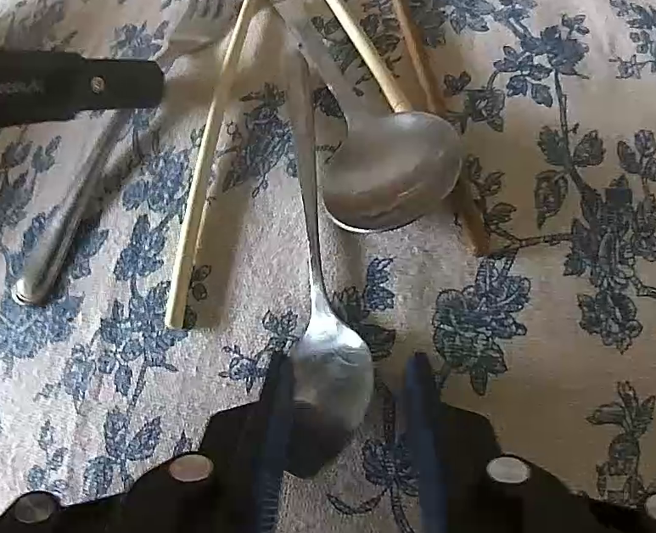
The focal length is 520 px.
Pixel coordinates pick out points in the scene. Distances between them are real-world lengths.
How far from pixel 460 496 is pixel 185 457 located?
0.149 ft

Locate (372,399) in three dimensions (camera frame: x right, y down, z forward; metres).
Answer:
(0.011, 0.034, 0.130)

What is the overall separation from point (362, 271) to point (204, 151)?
0.235 ft

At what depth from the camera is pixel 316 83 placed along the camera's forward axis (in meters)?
0.179

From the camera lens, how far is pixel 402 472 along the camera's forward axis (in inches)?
4.77

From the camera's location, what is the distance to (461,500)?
74 mm

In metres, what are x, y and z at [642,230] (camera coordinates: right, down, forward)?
(0.090, -0.009, 0.130)

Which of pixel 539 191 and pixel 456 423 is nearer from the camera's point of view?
pixel 456 423

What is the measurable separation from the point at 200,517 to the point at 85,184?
0.485 feet

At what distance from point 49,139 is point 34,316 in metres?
0.086

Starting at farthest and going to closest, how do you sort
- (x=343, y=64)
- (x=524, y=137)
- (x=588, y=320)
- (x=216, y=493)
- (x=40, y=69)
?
(x=343, y=64) > (x=524, y=137) > (x=588, y=320) > (x=40, y=69) > (x=216, y=493)

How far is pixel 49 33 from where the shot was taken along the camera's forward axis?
0.819 feet

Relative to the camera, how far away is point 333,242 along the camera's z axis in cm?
15.1

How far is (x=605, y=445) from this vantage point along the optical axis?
0.111m

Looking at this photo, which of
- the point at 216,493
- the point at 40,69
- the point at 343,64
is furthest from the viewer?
the point at 343,64

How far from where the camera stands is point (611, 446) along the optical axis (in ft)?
0.362

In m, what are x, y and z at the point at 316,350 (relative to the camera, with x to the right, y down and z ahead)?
(-0.003, 0.022, 0.134)

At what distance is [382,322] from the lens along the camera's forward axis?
0.138 m

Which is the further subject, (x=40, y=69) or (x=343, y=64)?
(x=343, y=64)

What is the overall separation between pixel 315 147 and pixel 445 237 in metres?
0.053

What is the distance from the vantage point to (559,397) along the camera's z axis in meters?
0.119

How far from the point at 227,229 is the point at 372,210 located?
2.06 inches
